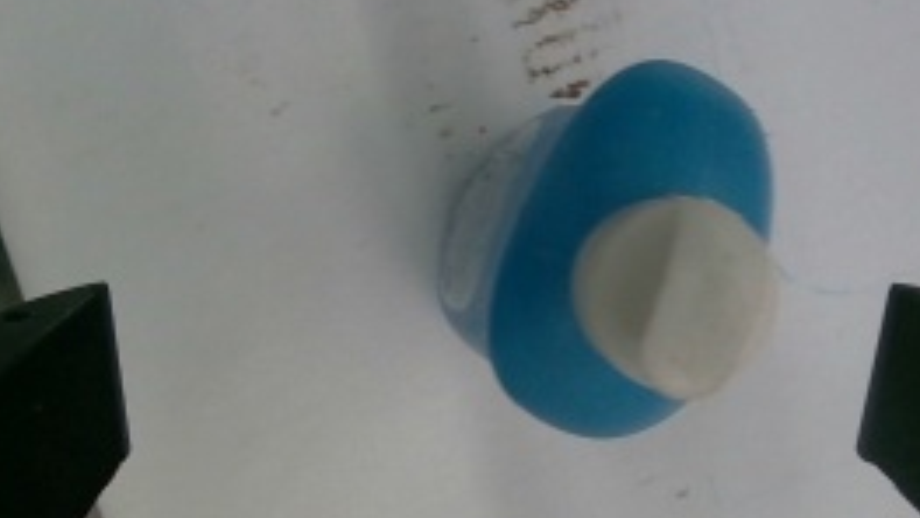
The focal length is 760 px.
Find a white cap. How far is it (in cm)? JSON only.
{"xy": [673, 274], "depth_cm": 11.7}
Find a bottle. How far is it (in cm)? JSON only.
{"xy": [606, 274], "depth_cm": 12.4}
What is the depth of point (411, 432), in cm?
31.9
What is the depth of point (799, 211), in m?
0.321
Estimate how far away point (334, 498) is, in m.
0.319
